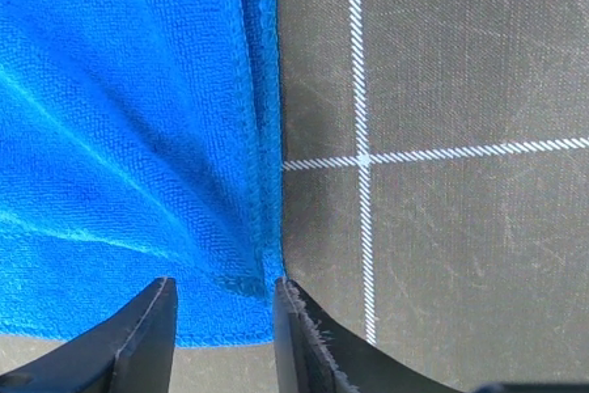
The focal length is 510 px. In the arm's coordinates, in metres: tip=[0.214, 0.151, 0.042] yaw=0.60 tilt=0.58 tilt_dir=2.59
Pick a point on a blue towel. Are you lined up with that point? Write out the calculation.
Blue towel: pixel (45, 106)
Where the gripper would land: (235, 275)
Offset right in the picture ≈ -0.061 m
Offset up in the picture ≈ 0.050 m
Picture right, in the arm's axes = (cos(yaw), sin(yaw)) = (cos(0.60), sin(0.60)) = (0.825, 0.565)
Picture up, in the arm's axes = (-sin(yaw), cos(yaw)) = (-0.565, 0.825)
Move = offset right × picture right + offset up × picture up = -0.061 × (0.825, 0.565) + 0.050 × (-0.565, 0.825) = (-0.079, 0.007) m
Goal = tip + move = (0.214, 0.151) + (-0.079, 0.007) = (0.135, 0.158) m
Length of the move = √((-0.079)² + 0.007²) = 0.079 m
Lined up (within 0.02 m)? 0.079 ≥ 0.02, so no
